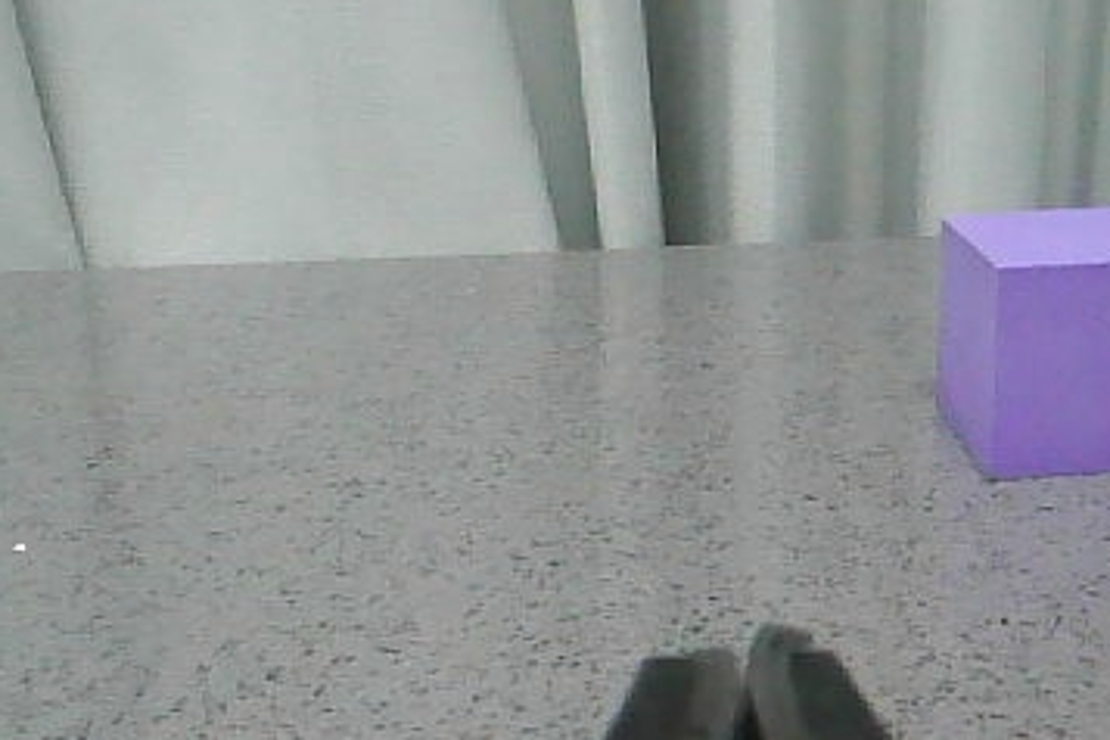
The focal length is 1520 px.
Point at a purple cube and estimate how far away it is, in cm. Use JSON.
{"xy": [1077, 312], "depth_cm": 39.8}
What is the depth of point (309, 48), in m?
0.621
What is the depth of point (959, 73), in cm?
65.1
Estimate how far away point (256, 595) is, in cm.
35.8
